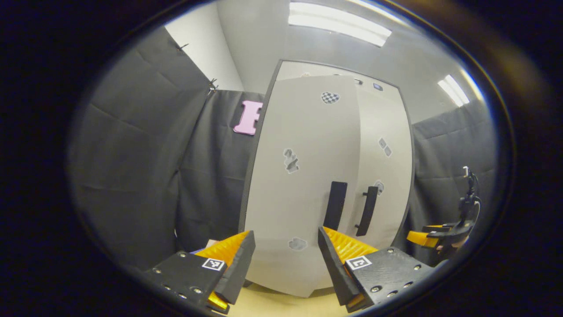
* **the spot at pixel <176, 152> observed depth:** 33.8 inches.
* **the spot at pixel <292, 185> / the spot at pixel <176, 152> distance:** 39.3 inches.
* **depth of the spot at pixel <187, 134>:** 37.4 inches.
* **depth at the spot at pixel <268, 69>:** 82.5 inches.
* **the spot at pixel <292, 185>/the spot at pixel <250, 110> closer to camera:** The spot at pixel <292, 185>.
